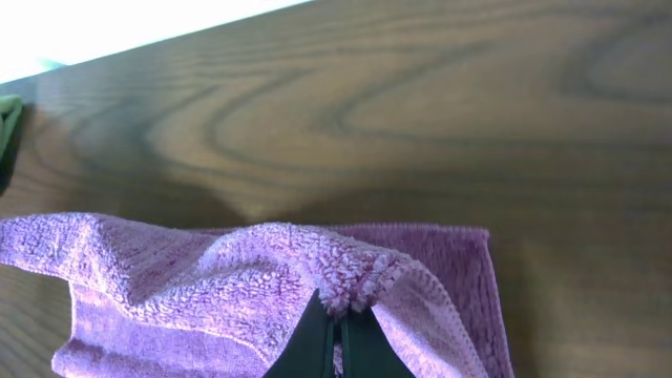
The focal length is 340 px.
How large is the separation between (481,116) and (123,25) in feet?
1.195

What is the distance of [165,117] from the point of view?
0.989 feet

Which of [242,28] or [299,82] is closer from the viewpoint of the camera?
[299,82]

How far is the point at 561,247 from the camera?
0.151 metres

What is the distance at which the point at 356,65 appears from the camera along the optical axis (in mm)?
227

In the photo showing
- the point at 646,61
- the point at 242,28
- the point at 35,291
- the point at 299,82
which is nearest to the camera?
the point at 646,61

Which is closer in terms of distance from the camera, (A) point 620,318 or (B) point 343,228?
(A) point 620,318

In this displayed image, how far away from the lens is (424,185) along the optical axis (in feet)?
0.607

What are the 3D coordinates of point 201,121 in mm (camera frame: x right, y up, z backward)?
(-108, 54, -279)

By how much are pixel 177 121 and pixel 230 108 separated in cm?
5.8

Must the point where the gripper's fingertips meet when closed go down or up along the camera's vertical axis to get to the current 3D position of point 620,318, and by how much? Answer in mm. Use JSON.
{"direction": "down", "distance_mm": 18}

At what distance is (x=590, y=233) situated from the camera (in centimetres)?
14.8

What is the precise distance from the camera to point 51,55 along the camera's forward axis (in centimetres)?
41.4

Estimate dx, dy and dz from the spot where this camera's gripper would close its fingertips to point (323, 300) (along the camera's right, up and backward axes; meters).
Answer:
(-0.002, 0.008, 0.014)

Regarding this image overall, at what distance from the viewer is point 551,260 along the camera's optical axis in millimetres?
151

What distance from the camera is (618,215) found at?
0.145 meters

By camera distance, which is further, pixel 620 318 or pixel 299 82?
pixel 299 82

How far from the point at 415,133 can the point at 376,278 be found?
0.126 m

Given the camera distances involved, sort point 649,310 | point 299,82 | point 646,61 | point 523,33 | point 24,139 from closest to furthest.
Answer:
point 649,310, point 646,61, point 523,33, point 299,82, point 24,139

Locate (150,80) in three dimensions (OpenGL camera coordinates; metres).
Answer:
(-0.177, 0.104, -0.328)

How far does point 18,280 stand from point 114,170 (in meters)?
0.152

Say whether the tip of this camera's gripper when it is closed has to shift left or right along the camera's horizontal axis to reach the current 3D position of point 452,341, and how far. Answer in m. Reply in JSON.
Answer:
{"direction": "right", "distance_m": 0.046}

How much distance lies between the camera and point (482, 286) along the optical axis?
0.505 ft

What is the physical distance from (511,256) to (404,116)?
9.6cm

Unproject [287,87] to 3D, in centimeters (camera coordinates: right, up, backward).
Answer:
(-3.3, 7.3, -24.8)

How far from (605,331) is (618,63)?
0.123 meters

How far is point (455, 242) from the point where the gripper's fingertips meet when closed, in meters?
0.092
